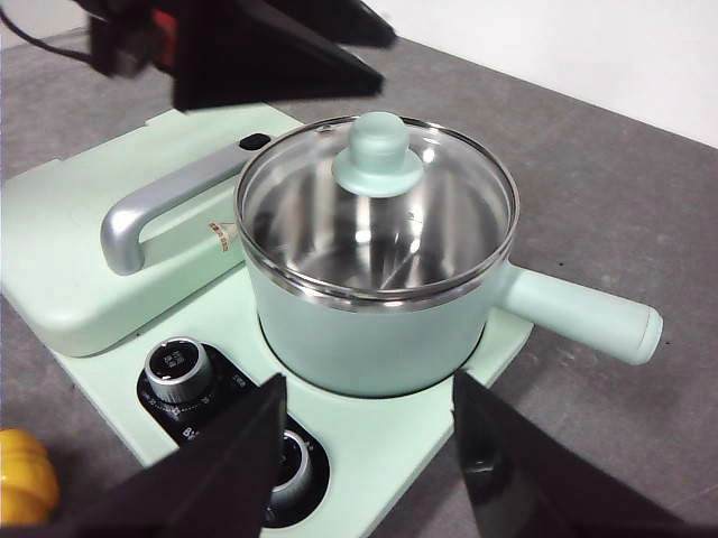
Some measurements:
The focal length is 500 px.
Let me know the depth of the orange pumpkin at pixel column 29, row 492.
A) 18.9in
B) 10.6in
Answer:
B)
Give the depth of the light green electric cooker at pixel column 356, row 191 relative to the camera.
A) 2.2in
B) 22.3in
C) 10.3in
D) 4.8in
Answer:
C)
